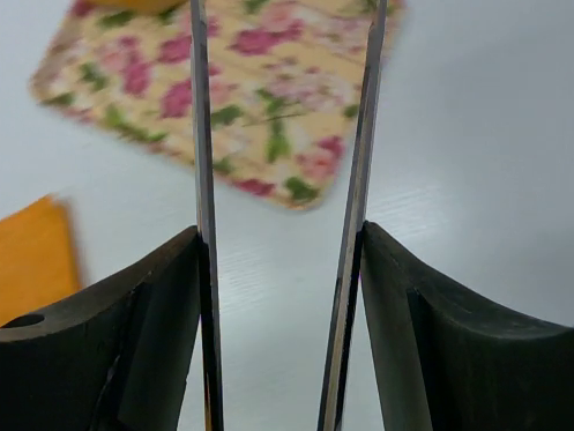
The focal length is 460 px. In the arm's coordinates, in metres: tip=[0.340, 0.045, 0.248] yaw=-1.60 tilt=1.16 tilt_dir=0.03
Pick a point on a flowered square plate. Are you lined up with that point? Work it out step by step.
Flowered square plate: pixel (290, 17)
Spot straight below the gripper: (336, 278)
Error right in the image: about -0.032 m
Error up in the image: about 0.229 m
Image right, in the arm's axes = (cos(yaw), sin(yaw)) = (cos(-1.60), sin(-1.60)) = (-0.029, -1.000)
Image up, in the arm's axes = (-sin(yaw), cos(yaw)) = (1.000, -0.029)
Move = error right * image right + error up * image up = -0.032 * (-0.029, -1.000) + 0.229 * (1.000, -0.029) = (0.230, 0.025) m
Target = tip + move = (0.340, 0.045) + (0.230, 0.025) = (0.570, 0.070) m
Length of the move = sqrt(0.230^2 + 0.025^2) = 0.231 m
Lined up (within 0.02 m)? 0.231 >= 0.02, so no
